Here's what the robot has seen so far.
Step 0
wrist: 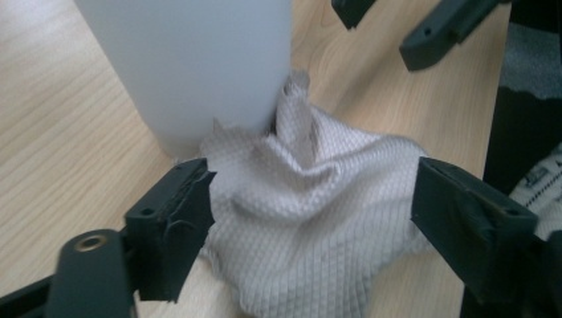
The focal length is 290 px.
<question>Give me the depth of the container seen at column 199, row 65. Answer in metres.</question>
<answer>The depth is 0.102 m.</answer>
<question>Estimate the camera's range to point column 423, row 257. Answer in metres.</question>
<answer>The depth is 0.134 m.</answer>
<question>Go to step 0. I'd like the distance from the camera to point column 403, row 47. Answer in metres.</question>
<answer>The camera is 0.119 m from point column 403, row 47.</answer>
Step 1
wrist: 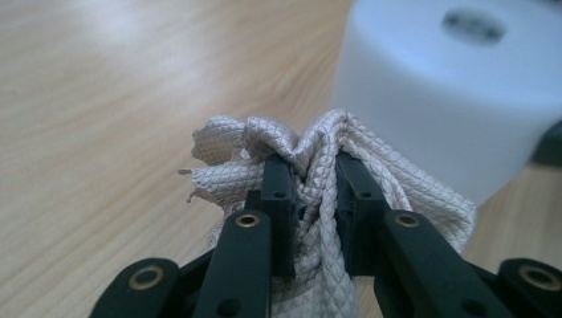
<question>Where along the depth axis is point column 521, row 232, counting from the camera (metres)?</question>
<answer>I'd say 0.181 m.</answer>
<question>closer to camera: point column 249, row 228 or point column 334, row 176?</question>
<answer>I'd say point column 249, row 228.</answer>
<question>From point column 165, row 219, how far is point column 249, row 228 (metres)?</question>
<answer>approx 0.124 m</answer>
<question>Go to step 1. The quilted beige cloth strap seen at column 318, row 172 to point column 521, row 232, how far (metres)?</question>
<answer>Roughly 0.173 m.</answer>
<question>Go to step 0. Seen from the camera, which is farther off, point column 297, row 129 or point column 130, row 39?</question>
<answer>Farther: point column 297, row 129</answer>
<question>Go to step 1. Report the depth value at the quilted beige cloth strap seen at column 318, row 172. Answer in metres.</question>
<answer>About 0.091 m from the camera.</answer>
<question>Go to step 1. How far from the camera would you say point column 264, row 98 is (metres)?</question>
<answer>I'd say 0.243 m.</answer>
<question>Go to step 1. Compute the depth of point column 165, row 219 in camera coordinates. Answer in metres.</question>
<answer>About 0.173 m from the camera.</answer>
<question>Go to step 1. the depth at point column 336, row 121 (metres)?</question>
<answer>Its depth is about 0.097 m.</answer>
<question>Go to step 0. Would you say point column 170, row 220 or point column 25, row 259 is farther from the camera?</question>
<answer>Probably point column 25, row 259.</answer>
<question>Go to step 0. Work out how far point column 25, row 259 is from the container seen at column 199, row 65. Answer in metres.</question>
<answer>The distance is about 0.122 m.</answer>
